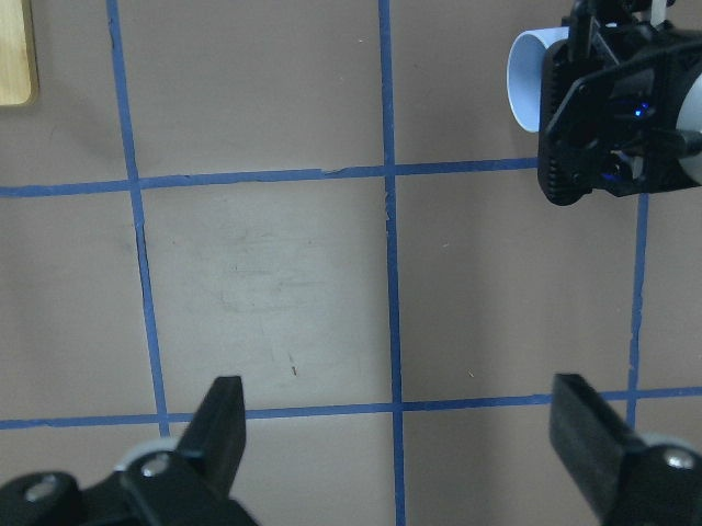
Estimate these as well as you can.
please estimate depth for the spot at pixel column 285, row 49 46.3 cm
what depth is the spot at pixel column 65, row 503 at 9.2 cm
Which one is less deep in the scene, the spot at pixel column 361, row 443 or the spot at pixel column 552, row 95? The spot at pixel column 552, row 95
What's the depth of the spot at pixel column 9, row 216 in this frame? 48.8 cm
